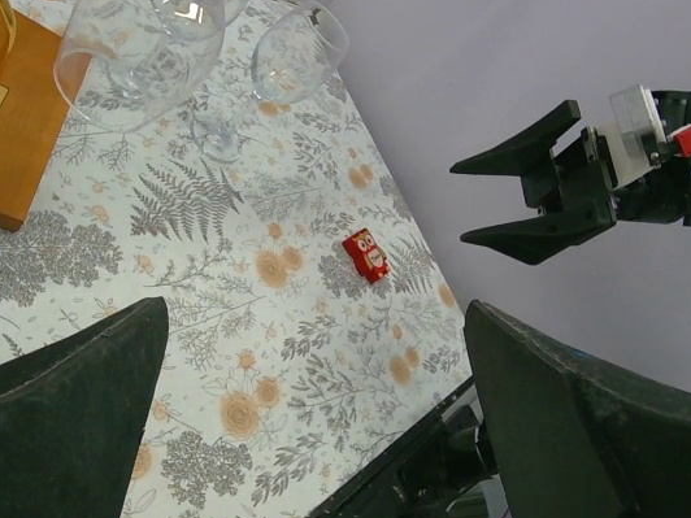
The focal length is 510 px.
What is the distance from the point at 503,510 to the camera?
686 mm

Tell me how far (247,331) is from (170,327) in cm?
8.5

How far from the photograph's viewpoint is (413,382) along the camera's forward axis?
67.3 centimetres

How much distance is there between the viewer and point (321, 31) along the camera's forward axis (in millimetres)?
482

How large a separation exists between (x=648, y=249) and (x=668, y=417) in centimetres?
76.4

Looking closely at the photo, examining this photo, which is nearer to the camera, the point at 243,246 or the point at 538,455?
the point at 538,455

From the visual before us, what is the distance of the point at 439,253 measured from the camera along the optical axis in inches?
35.74

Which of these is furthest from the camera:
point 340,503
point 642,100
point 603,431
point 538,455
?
point 340,503

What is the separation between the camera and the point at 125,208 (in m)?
0.47

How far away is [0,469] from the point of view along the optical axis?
0.232 ft

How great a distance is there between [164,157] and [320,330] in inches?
10.05

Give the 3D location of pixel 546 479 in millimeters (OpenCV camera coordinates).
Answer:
(38, 42, 99)

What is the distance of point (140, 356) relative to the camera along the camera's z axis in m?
0.13

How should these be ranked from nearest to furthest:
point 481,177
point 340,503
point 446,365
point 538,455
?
point 538,455, point 340,503, point 446,365, point 481,177

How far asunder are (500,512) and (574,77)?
0.62m

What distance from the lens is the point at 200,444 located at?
0.42m

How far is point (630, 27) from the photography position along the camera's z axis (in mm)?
695

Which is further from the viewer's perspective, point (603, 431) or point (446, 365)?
point (446, 365)

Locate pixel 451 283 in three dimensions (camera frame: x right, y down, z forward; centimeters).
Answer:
(18.5, 4.3, 90.5)

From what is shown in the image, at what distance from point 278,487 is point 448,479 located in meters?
0.25

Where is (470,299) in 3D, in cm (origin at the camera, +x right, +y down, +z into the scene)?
(21.5, 6.9, 88.9)

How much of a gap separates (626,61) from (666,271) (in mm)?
295

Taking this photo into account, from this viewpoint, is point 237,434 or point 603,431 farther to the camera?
point 237,434
